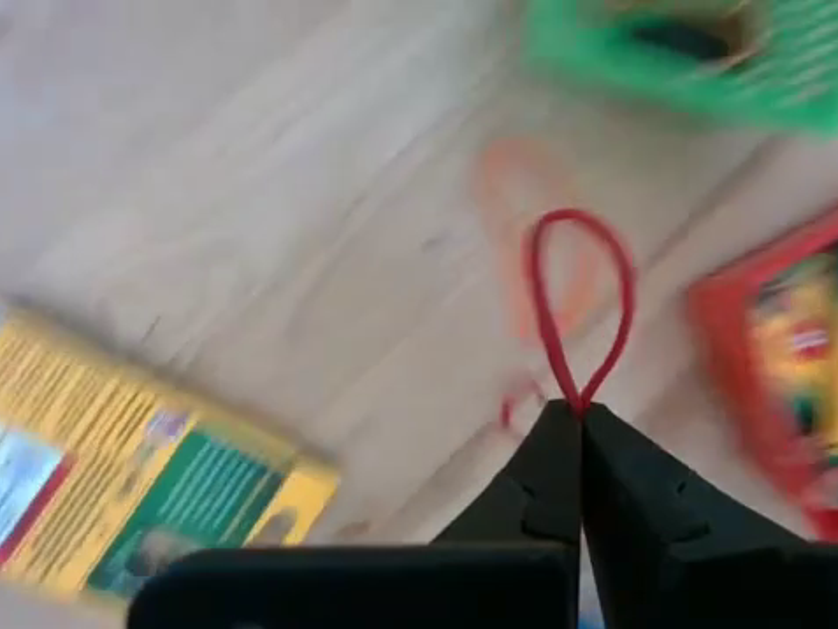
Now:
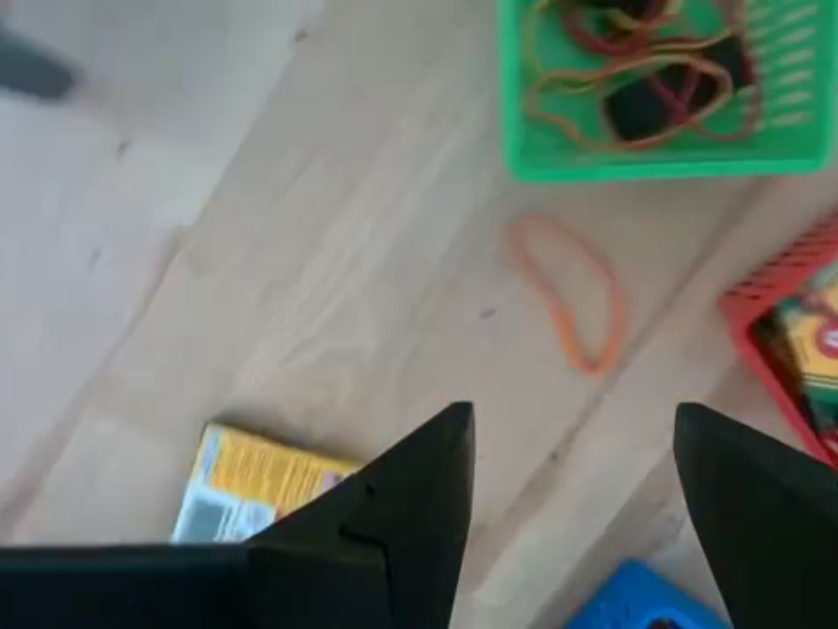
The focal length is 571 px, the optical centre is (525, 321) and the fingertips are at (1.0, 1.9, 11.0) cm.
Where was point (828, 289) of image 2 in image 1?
[800, 290]
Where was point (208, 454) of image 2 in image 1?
out of view
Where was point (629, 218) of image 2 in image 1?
[618, 170]
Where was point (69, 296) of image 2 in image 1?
out of view
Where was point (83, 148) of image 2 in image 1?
out of view
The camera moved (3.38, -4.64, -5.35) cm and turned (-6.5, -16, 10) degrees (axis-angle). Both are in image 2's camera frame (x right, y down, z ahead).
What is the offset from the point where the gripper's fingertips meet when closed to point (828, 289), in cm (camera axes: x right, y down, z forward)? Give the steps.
In image 1: (800, 290)
Lens distortion: small
Without the rotation = (800, 290) rotated by (6.5, 16, -10) degrees = (1023, 136)
Parallax in x = 1023 - 828 = 195 px
Pixels from centre = 1023 - 525 = 498 px
Depth = (focal length * move right - pixels from centre * move ahead) / parallax = (571 * 3.38 - 498 * (-5.35)) / 195 = (1929.98 - (-2664.3)) / 195 = 4594.28 / 195 = 23.6 cm
Right of the camera ≈ 12.7 cm
Down from the camera ≈ -1.4 cm
From the fingertips = (right, down, depth) - fingertips = (12.7, -1.4, 23.6) - (1.0, 1.9, 11.0) = (11.7, -3.3, 12.6) cm
Is that point where the fingertips would close? no
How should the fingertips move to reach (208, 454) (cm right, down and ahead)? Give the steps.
In image 1: out of view, so can't triangulate
Estimated depth ≈ 24.7 cm
Right of the camera ≈ -13.9 cm
Down from the camera ≈ 5.8 cm
From the fingertips = (right, down, depth) - fingertips = (-13.9, 5.8, 24.7) - (1.0, 1.9, 11.0) = (-14.9, 3.9, 13.7) cm
Is that point where the fingertips would close? no
